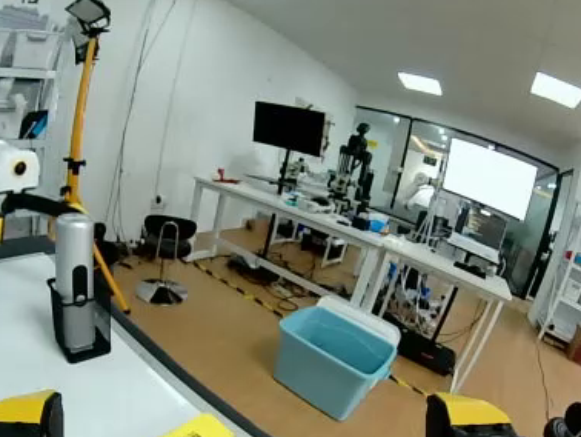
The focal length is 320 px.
The z-distance from the camera to the point at [29, 97] is five feet.
Between the point at [305, 240] and the point at [491, 251], the one that comes first in depth is the point at [491, 251].
Between the point at [411, 171] and the point at [277, 286], the one that comes first in depth is the point at [277, 286].
The point at [202, 170] appears at a camera distance of eleven feet.
